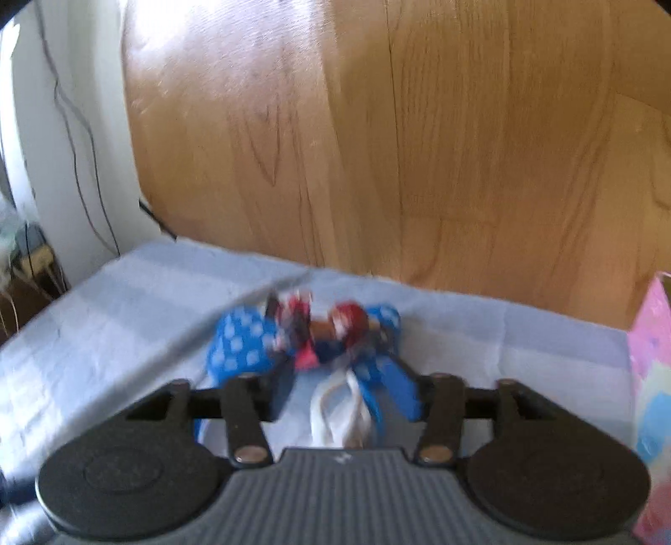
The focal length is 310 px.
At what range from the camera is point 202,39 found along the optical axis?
225mm

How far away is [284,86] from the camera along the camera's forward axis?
0.764 feet

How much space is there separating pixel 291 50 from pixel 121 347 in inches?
12.45

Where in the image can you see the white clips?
(340, 413)

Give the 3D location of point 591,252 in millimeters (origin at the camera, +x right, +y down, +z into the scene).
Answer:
(225, -33, 216)

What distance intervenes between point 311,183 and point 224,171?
11.5 cm

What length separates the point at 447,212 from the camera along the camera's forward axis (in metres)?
0.258

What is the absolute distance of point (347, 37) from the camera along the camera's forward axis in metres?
0.187

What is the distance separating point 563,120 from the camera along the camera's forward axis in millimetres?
165

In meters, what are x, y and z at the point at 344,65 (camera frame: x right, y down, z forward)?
(0.001, -0.178, 0.203)

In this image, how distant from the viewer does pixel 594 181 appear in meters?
0.183

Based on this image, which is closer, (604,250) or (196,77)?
(604,250)

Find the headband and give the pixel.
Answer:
[243, 348]

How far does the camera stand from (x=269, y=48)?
0.213 metres

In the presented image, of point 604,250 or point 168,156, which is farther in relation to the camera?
point 168,156

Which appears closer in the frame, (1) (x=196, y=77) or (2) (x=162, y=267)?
(1) (x=196, y=77)

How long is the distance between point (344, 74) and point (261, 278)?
0.724ft

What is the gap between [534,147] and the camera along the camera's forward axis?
191 millimetres

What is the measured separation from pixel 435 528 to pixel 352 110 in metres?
0.264

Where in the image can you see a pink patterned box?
[652, 377]
